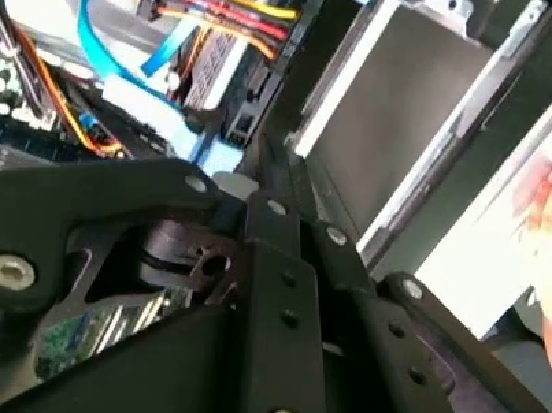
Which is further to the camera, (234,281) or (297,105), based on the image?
(297,105)

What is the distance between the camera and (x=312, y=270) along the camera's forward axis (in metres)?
0.101

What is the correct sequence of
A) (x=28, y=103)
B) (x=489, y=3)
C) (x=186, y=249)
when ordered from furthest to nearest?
(x=28, y=103) → (x=489, y=3) → (x=186, y=249)

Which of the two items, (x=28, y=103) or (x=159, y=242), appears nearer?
(x=159, y=242)

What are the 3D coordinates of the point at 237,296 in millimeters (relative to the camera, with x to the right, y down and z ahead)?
(-7, 15, 91)

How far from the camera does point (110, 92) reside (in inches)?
5.91

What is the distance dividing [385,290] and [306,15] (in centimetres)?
10.0

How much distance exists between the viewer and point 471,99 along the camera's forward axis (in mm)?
195

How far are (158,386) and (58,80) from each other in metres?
0.232

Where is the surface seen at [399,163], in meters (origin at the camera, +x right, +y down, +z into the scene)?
(0.057, -0.020, 0.258)

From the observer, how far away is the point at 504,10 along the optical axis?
0.589 ft

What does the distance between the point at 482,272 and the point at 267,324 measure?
0.441 metres

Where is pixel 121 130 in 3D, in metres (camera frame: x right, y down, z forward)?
(-0.080, -0.039, 0.274)

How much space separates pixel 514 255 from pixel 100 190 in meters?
0.449

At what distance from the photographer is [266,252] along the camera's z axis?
0.098 metres

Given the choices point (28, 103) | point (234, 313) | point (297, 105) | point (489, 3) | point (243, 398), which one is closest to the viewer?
point (243, 398)

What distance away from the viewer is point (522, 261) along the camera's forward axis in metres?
0.475

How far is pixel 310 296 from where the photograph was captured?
93 mm

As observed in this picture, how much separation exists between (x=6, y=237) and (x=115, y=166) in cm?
3.3

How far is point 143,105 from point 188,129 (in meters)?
0.016

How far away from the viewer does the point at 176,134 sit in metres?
0.147

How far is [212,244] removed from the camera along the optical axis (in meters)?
0.112
